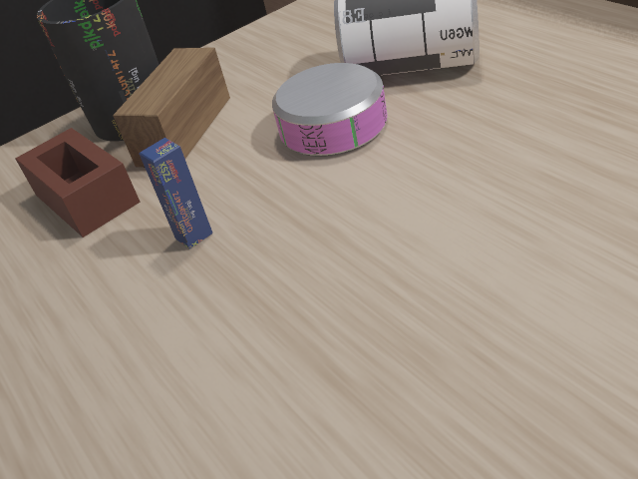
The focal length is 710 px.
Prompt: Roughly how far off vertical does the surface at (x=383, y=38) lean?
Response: around 14°

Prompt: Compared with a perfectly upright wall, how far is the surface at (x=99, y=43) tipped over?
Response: around 0°

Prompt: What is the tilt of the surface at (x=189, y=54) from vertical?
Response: around 90°

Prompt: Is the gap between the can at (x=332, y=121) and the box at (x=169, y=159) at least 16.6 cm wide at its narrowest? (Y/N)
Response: N

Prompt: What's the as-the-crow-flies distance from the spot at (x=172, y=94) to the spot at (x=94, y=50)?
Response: around 7.1 cm

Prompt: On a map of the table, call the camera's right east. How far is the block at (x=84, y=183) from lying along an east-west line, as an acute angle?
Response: around 48°

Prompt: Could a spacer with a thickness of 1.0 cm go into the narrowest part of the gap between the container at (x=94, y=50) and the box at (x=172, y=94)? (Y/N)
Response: N

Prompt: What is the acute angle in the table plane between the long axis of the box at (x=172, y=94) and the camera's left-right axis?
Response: around 72°

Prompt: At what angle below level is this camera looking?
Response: around 40°

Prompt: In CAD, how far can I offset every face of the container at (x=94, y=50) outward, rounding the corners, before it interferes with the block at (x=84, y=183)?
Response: around 3.2 cm

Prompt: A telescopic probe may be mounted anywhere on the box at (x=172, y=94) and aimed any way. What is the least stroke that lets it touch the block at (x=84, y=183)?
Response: around 2.2 cm

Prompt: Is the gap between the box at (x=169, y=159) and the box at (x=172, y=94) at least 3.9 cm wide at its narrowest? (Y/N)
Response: Y

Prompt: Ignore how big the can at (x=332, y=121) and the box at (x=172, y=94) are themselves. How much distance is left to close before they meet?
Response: around 6.7 cm

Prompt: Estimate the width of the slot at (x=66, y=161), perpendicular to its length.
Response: around 2.5 cm

